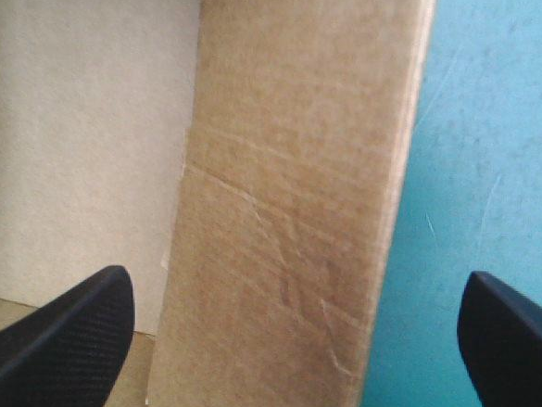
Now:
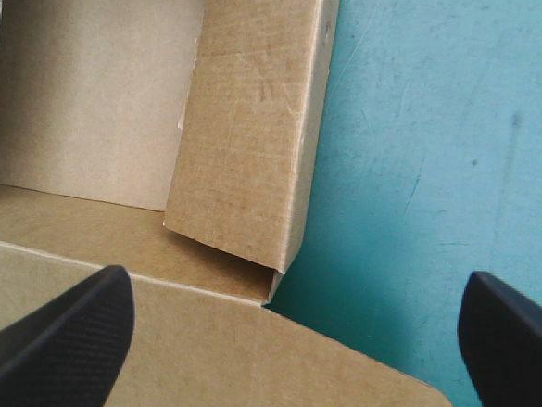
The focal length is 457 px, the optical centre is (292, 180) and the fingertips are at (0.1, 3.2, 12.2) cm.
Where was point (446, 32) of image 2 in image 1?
out of view
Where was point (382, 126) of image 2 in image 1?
[453, 240]
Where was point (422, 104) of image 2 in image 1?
[516, 211]
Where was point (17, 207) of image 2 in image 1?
out of view
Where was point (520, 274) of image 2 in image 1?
out of view
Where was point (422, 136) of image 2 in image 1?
[514, 258]
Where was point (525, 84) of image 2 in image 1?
out of view
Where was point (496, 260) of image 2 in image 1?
out of view
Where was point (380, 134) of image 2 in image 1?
[450, 251]
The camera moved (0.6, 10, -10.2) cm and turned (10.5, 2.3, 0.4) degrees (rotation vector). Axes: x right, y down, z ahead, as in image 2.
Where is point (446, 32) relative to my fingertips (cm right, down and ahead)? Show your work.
In image 1: out of view, so can't triangulate
Depth by eye: about 30.3 cm
Right of the camera: about 10.1 cm
Down from the camera: about -9.7 cm
Offset = (right, down, depth) - fingertips = (10.1, -9.7, 30.3) - (0.1, 3.2, 12.2) = (10.0, -12.9, 18.1) cm
Between the fingers? no
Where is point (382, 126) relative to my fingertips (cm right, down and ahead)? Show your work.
In image 1: (453, 240)
Lens distortion: small
Without the rotation = (453, 240) rotated by (-10.5, -2.3, -0.4) degrees = (440, 326)
Parallax in y = 326 - 126 = 200 px
Pixels from centre = 326 - 180 = 146 px
Depth = (focal length * move down - pixels from centre * move ahead) / parallax = (457 * 10 - 146 * (-10.2)) / 200 = (4570 - (-1489.2)) / 200 = 6059.2 / 200 = 30.3 cm
Right of the camera = (x - centre x) * depth / focal length = (382 - 292) * 30.3 / 457 = 6.0 cm
Down from the camera = (y - centre y) * depth / focal length = (126 - 180) * 30.3 / 457 = -3.6 cm
Offset = (right, down, depth) - fingertips = (6.0, -3.6, 30.3) - (0.1, 3.2, 12.2) = (5.9, -6.8, 18.1) cm
Between the fingers? no
